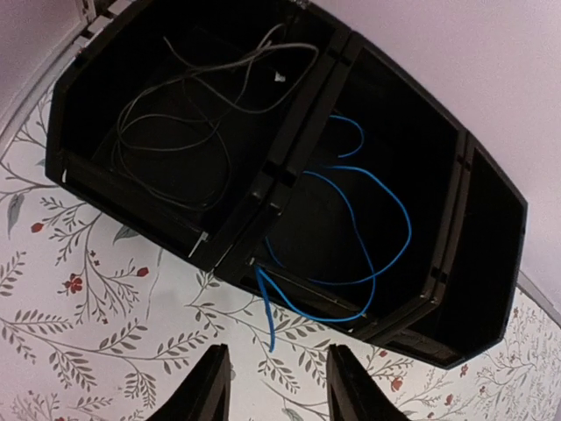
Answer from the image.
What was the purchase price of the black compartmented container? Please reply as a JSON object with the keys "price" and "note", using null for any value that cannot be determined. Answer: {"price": null, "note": "The purchase price cannot be determined from the photo."}
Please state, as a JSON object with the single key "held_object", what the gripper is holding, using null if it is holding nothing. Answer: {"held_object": null}
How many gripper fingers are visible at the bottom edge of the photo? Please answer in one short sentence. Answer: Two gripper fingers are visible.
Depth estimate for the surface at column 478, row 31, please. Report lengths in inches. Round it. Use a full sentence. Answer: The camera is separated from the surface at column 478, row 31 by 5 inches.
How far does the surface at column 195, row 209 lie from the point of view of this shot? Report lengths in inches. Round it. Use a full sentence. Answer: The distance from the camera to the surface at column 195, row 209 comes out to 8 inches.
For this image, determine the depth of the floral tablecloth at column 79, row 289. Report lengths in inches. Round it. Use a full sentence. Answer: The distance between the lens and the floral tablecloth at column 79, row 289 is 7 inches.
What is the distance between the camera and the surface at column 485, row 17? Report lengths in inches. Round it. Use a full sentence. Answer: Seen from the camera, the surface at column 485, row 17 lies at a depth of 5 inches.
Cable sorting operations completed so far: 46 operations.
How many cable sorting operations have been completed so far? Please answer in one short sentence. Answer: So far, 46 operations have been completed.
